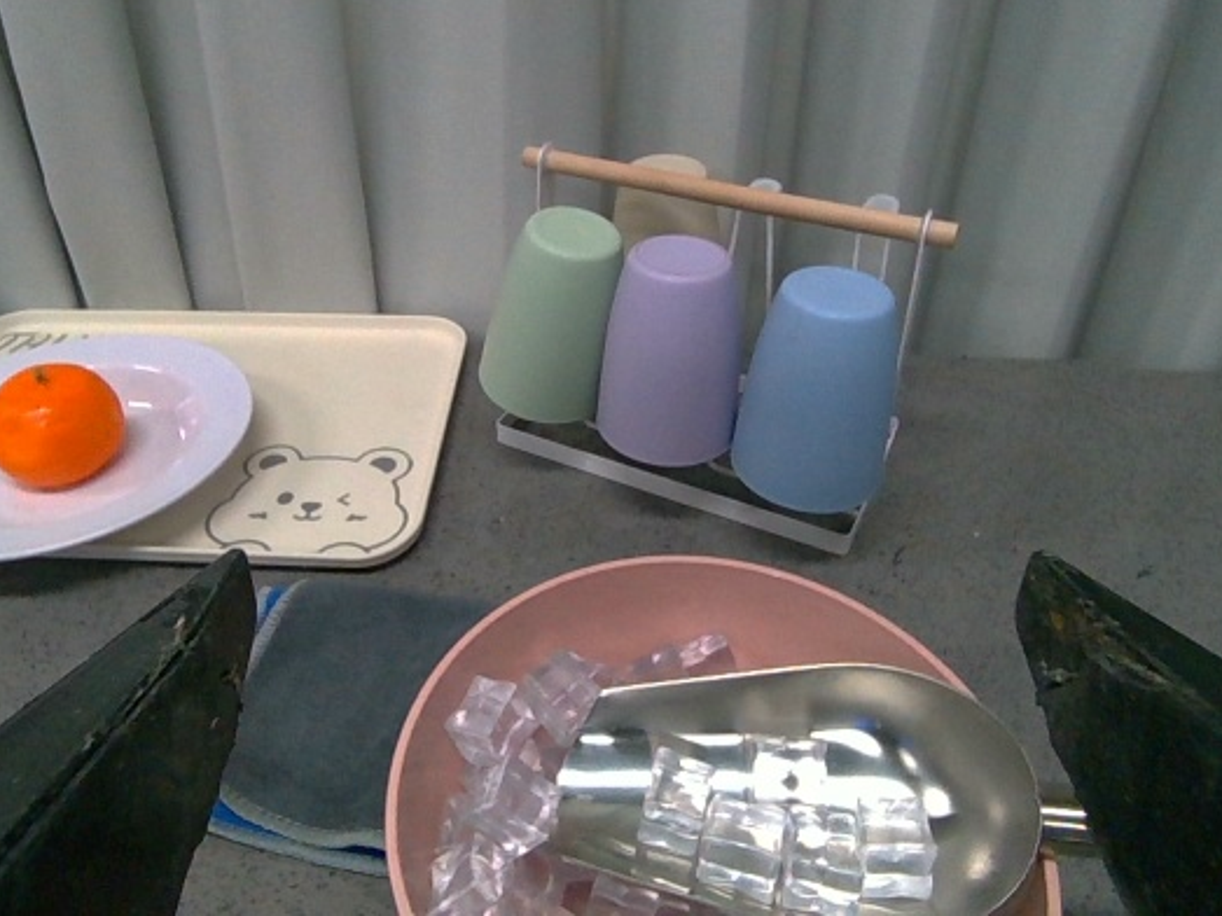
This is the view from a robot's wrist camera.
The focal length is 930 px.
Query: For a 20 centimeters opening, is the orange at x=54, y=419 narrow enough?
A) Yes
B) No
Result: A
